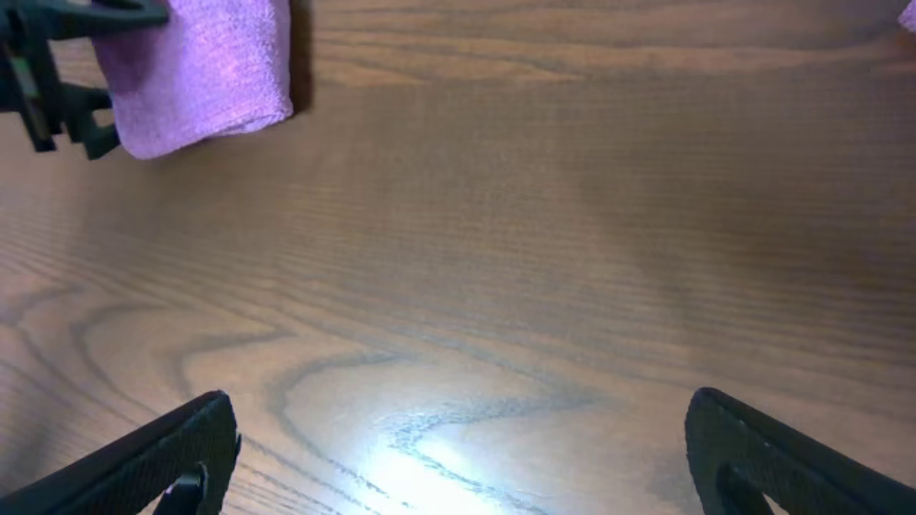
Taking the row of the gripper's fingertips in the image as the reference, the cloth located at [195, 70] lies above it.
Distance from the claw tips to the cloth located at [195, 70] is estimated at 34 centimetres.
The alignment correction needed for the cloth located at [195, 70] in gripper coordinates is 19 centimetres to the left and 5 centimetres up.
